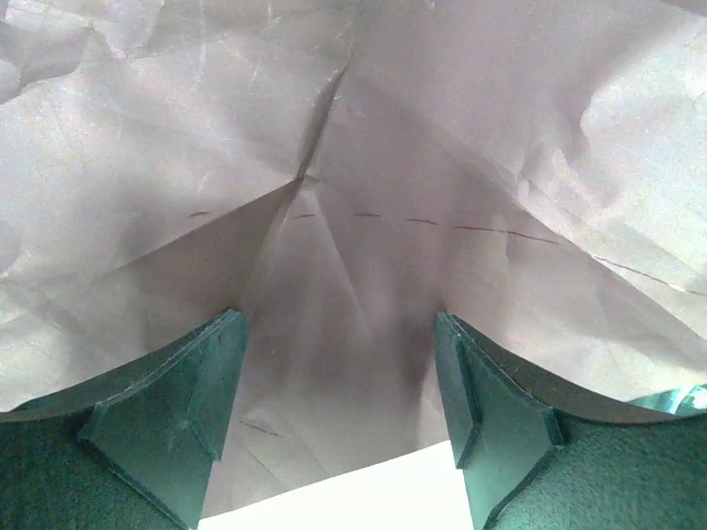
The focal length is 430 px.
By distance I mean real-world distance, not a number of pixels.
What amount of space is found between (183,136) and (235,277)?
4.8cm

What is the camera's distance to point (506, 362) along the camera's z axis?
0.320 feet

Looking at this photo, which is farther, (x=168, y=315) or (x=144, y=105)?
(x=168, y=315)

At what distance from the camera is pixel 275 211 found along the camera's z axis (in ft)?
0.472

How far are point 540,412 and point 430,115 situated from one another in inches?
4.13

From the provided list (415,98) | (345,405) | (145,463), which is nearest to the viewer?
(145,463)

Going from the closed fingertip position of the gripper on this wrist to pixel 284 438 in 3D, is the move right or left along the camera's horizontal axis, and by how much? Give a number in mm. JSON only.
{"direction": "left", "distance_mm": 21}

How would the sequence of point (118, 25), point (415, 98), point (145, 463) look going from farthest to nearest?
1. point (415, 98)
2. point (118, 25)
3. point (145, 463)

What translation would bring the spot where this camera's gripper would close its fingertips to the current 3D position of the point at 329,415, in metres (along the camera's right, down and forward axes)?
(-0.004, 0.037, 0.017)

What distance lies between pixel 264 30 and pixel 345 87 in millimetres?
28

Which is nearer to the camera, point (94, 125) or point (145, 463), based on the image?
point (145, 463)

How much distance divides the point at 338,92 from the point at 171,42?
0.049m

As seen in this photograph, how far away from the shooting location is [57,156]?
12.1cm

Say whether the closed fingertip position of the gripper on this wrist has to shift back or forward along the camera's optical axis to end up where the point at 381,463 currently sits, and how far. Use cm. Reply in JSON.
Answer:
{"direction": "forward", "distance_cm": 2.6}

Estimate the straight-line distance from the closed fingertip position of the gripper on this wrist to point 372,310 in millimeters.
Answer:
16

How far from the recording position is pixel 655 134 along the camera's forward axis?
0.143m

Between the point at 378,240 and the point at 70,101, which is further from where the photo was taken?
the point at 378,240

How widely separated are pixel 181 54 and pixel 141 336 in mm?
90

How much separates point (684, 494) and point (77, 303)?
15.7 cm

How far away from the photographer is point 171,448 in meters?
0.094

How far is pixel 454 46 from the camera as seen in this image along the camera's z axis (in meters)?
0.136

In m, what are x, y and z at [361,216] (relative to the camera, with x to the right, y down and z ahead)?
(0.002, -0.018, 0.149)

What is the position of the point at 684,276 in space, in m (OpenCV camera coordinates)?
(0.117, 0.002, 0.153)

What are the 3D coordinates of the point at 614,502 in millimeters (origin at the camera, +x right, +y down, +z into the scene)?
(33, 30, 54)

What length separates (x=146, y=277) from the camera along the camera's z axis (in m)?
0.141

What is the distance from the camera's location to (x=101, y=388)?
8.2 centimetres

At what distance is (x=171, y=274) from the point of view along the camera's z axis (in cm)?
14.3
